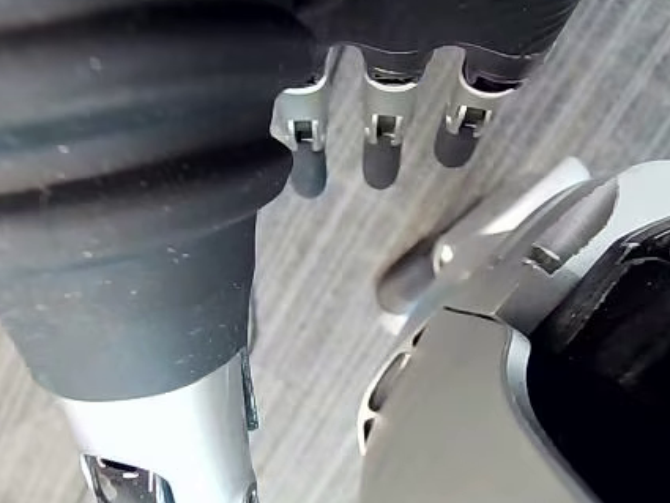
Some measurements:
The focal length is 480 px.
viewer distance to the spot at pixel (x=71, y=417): 2.4 in.
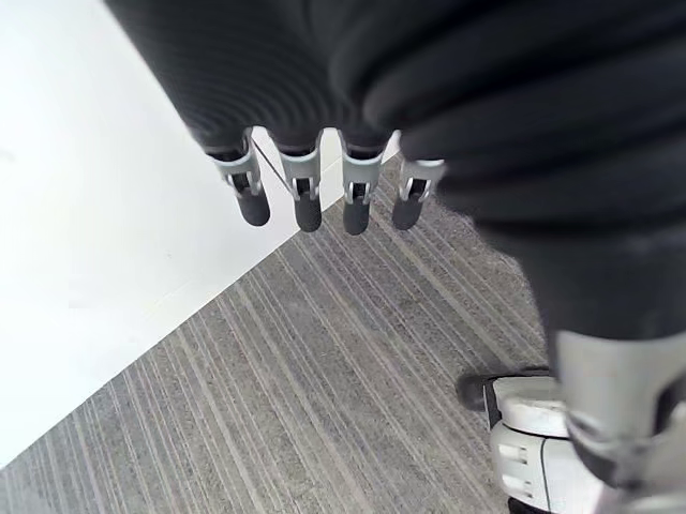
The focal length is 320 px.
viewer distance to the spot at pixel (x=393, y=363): 20.8 in.
